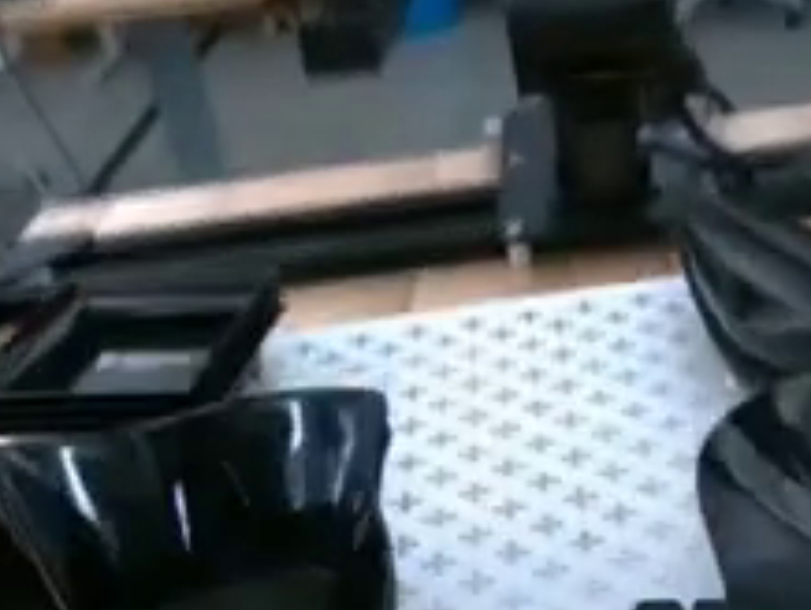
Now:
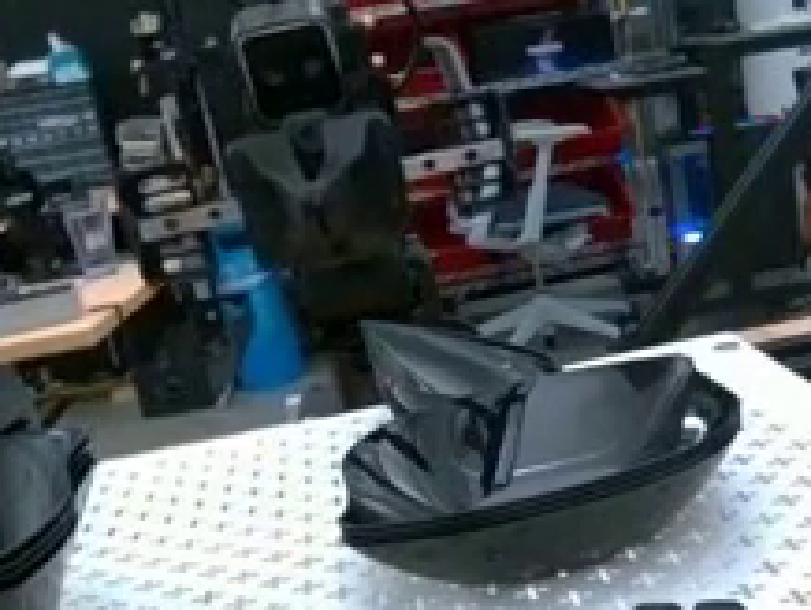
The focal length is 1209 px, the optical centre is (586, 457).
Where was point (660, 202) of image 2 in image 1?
out of view
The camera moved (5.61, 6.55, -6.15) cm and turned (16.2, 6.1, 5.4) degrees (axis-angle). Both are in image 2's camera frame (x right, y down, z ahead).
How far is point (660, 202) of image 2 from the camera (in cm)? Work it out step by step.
In image 1: out of view, so can't triangulate
Depth by eye ≈ 440.3 cm
